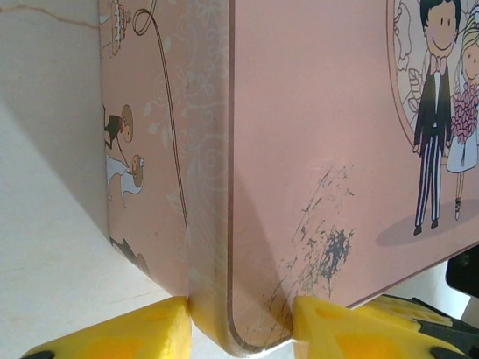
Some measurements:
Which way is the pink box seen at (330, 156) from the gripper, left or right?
To reach the pink box seen at (330, 156), the hand has to go right.
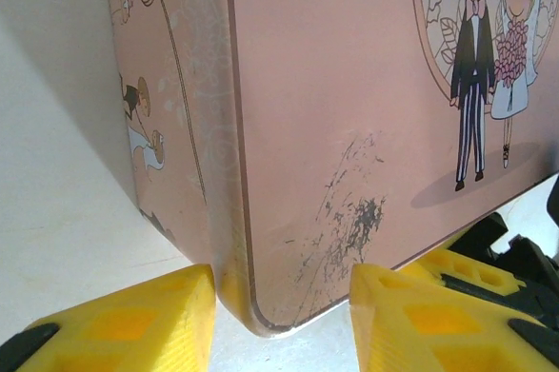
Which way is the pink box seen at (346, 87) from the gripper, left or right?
To reach the pink box seen at (346, 87), the hand has to go right.
